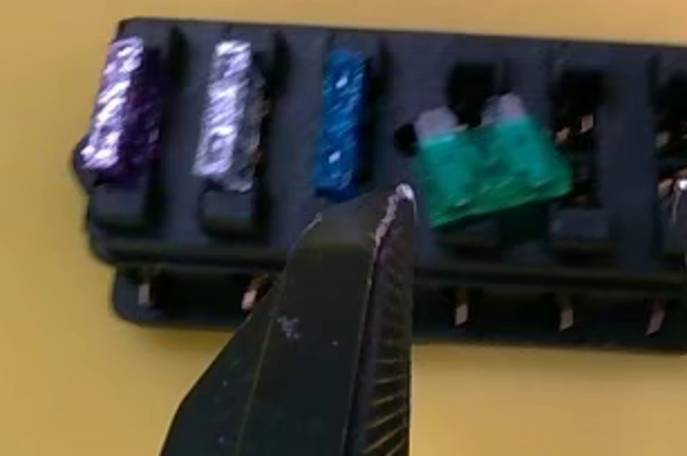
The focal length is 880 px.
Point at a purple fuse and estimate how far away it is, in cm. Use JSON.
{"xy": [119, 146], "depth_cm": 11.8}
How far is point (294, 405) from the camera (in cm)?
6.3
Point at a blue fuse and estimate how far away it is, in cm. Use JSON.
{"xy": [343, 74], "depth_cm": 12.2}
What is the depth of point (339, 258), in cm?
7.7
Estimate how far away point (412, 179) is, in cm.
12.2
